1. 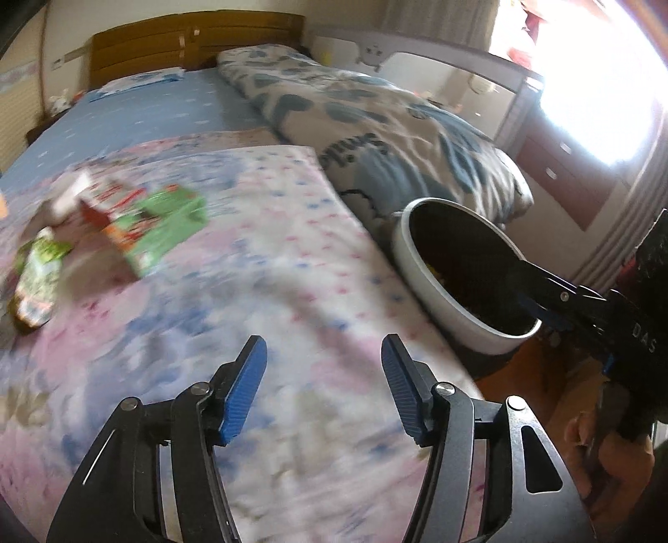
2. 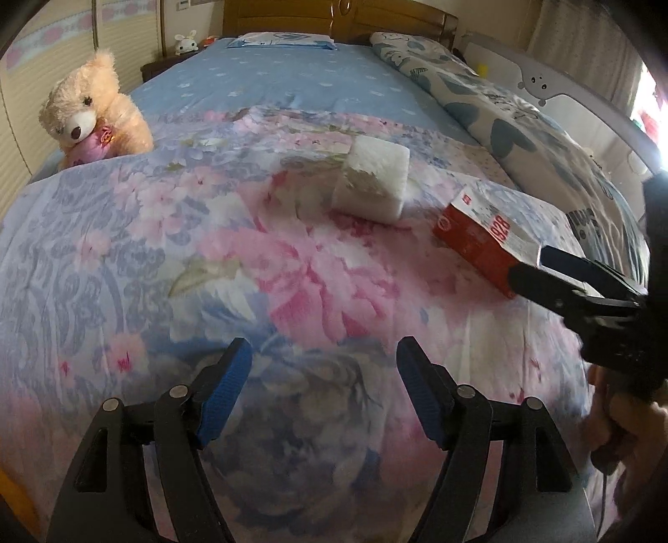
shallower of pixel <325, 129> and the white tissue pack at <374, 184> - The white tissue pack at <374, 184>.
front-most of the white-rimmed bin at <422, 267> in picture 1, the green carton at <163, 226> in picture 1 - The green carton.
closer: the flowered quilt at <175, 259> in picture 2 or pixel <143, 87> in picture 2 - The flowered quilt at <175, 259> in picture 2.
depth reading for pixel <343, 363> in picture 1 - 159 mm.
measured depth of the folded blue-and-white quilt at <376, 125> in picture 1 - 448 mm.
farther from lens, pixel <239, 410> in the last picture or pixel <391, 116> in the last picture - Pixel <391, 116> in the last picture.
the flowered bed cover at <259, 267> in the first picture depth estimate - 196 mm.
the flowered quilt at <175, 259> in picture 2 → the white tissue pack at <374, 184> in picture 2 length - 137 mm.
